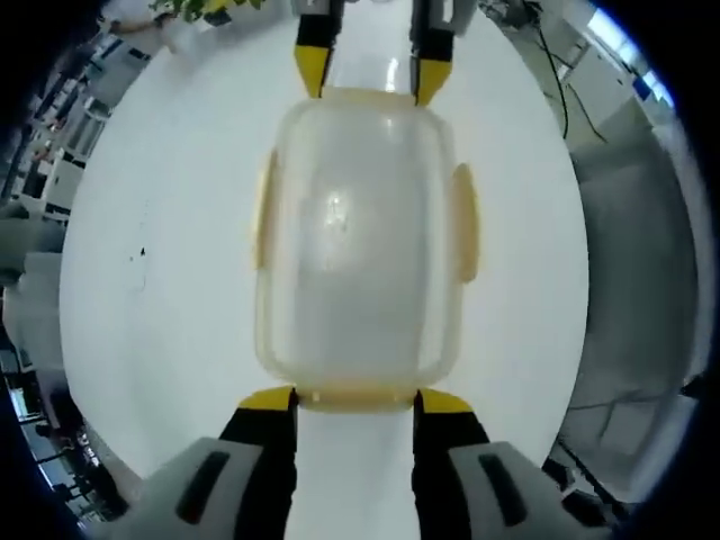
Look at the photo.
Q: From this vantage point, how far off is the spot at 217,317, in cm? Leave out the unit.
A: 21.7
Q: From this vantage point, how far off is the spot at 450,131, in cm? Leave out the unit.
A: 21.7
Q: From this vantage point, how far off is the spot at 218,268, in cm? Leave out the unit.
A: 22.0
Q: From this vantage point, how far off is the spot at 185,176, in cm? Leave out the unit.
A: 23.4
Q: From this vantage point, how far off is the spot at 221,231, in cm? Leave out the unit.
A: 22.3
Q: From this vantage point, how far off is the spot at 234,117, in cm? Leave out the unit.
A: 23.5
